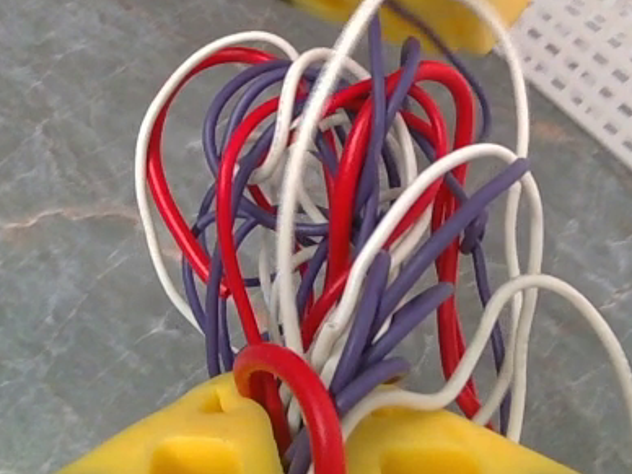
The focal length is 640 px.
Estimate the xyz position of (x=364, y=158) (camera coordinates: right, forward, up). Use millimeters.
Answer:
(7, 92, 11)

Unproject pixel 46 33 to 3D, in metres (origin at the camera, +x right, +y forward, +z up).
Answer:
(-0.119, 0.271, 0.089)

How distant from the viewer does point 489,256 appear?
0.839 ft

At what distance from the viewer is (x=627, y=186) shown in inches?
11.43

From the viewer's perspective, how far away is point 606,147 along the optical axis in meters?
0.290

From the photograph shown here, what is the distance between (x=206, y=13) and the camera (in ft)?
0.971

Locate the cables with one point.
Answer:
[344, 210]

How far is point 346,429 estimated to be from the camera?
0.075m

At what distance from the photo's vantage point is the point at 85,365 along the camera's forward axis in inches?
8.09

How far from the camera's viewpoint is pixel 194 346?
21.6cm

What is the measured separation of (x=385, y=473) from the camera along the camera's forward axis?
0.073 m

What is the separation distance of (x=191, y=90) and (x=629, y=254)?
0.654 ft

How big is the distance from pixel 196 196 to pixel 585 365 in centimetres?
15.9

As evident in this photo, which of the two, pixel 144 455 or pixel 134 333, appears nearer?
pixel 144 455

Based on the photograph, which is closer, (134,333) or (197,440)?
(197,440)

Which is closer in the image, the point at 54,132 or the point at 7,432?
the point at 7,432

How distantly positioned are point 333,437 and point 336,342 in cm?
2.0

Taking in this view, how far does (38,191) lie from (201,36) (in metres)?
0.106
